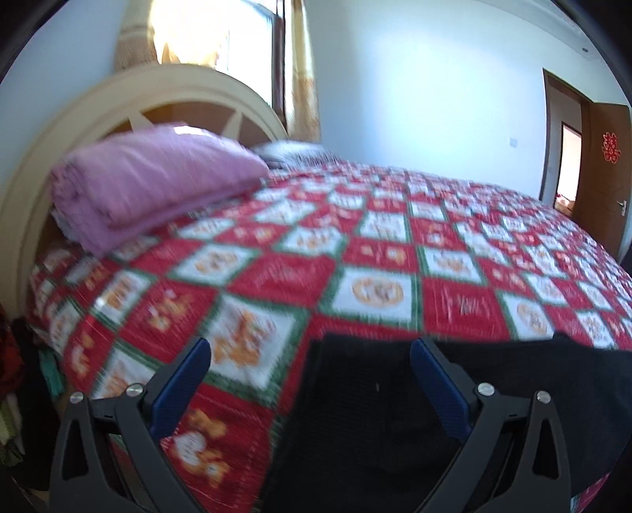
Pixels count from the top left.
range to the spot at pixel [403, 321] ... 195 mm
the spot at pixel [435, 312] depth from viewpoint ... 201 mm
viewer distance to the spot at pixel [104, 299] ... 227 mm
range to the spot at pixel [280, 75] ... 1390 mm
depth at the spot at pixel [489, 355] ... 135 mm
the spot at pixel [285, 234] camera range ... 351 mm
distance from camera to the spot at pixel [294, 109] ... 1472 mm
